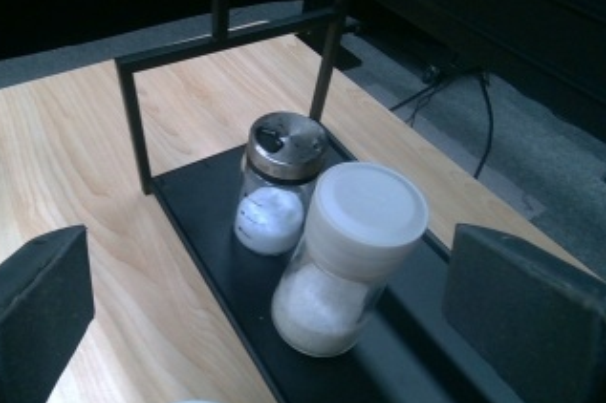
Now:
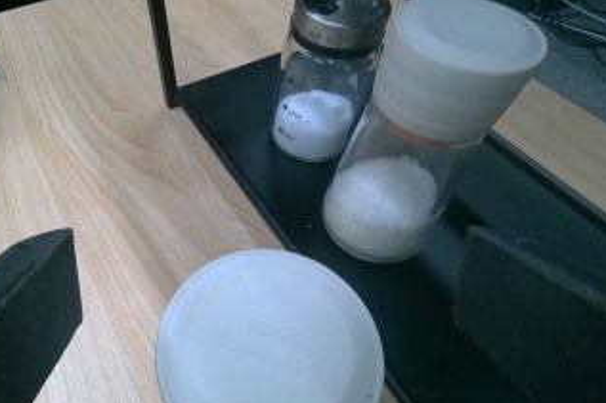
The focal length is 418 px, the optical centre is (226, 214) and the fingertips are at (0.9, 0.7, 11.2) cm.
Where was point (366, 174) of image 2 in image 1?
[306, 282]
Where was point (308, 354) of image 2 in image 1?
out of view
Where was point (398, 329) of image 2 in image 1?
out of view
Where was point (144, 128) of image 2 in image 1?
[121, 214]
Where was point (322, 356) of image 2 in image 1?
out of view
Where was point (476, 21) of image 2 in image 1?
[378, 194]
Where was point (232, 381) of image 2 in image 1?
out of view
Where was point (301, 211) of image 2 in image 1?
[254, 303]
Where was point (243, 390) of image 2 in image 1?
out of view
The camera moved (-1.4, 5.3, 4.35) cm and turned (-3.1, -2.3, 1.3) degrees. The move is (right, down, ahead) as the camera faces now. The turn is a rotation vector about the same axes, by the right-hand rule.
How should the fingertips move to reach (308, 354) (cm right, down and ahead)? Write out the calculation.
In image 1: out of view, so can't triangulate
Depth by eye: about 10.1 cm
Right of the camera = (x - centre x) * depth / focal length = (308 - 226) * 10.1 / 418 = 2.0 cm
Down from the camera = (y - centre y) * depth / focal length = (354 - 214) * 10.1 / 418 = 3.4 cm
From the fingertips = (right, down, depth) - fingertips = (2.0, 3.4, 10.1) - (0.9, 0.7, 11.2) = (1.1, 2.7, -1.1) cm
Is that point where the fingertips would close? no
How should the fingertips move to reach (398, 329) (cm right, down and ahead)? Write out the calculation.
In image 1: out of view, so can't triangulate
Depth by eye: about 23.5 cm
Right of the camera = (x - centre x) * depth / focal length = (398 - 226) * 23.5 / 418 = 9.7 cm
Down from the camera = (y - centre y) * depth / focal length = (329 - 214) * 23.5 / 418 = 6.5 cm
From the fingertips = (right, down, depth) - fingertips = (9.7, 6.5, 23.5) - (0.9, 0.7, 11.2) = (8.8, 5.8, 12.3) cm
Is that point where the fingertips would close? no
